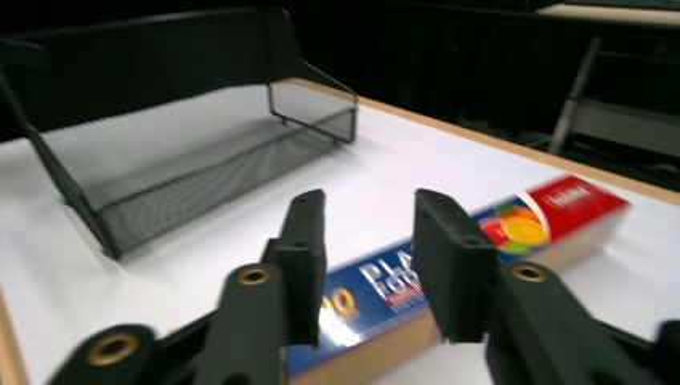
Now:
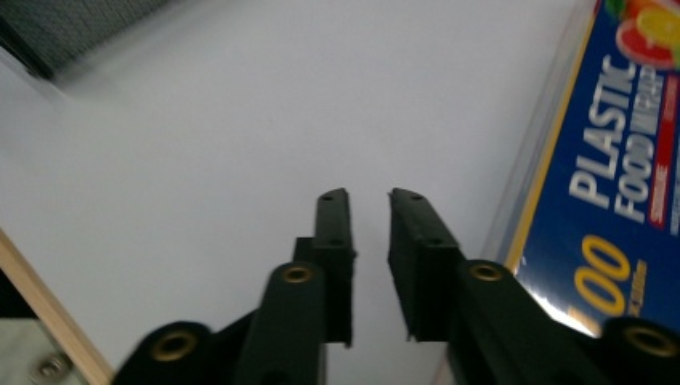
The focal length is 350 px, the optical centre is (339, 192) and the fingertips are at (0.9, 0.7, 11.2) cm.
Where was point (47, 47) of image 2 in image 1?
[125, 236]
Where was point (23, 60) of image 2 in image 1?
[103, 242]
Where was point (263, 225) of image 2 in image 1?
out of view
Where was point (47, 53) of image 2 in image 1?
[123, 240]
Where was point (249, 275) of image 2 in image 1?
out of view
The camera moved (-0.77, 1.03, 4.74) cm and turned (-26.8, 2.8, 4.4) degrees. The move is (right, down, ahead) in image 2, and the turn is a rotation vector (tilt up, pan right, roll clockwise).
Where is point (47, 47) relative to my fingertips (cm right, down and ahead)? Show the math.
In image 1: (125, 236)
Lens distortion: small
Corrected for the turn = (125, 236) rotated by (26.8, -2.8, -4.4) degrees = (89, 85)
Parallax in x = 89 - 47 = 42 px
Pixels from centre = 89 - 339 = -250 px
Depth = (focal length · move right - pixels from centre · move ahead) / parallax = (350 · (-0.77) - (-250) · 4.74) / 42 = (-269.5 - (-1185)) / 42 = 915.5 / 42 = 21.8 cm
Right of the camera ≈ -18.4 cm
Down from the camera ≈ -9.1 cm
From the fingertips = (right, down, depth) - fingertips = (-18.4, -9.1, 21.8) - (0.9, 0.7, 11.2) = (-19.3, -9.8, 10.6) cm
Between the fingers? no
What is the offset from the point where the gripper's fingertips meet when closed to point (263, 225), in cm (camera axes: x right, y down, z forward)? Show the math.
In image 1: out of view, so can't triangulate
Depth ≈ 18.7 cm
Right of the camera = (x - centre x) · depth / focal length = (263 - 339) · 18.7 / 350 = -4.1 cm
Down from the camera = (y - centre y) · depth / focal length = (225 - 192) · 18.7 / 350 = 1.8 cm
From the fingertips = (right, down, depth) - fingertips = (-4.1, 1.8, 18.7) - (0.9, 0.7, 11.2) = (-5.0, 1.1, 7.5) cm
Between the fingers? no
